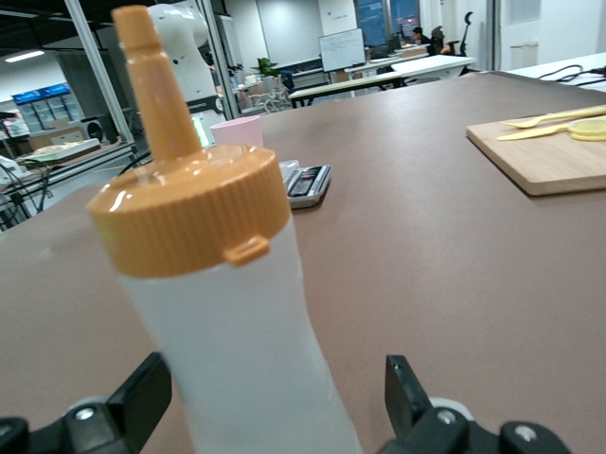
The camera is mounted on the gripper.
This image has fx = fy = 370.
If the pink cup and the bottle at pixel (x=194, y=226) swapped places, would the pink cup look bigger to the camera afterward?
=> Yes.
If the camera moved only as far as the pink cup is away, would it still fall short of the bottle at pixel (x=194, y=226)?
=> No.
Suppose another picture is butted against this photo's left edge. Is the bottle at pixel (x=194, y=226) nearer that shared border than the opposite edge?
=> Yes.
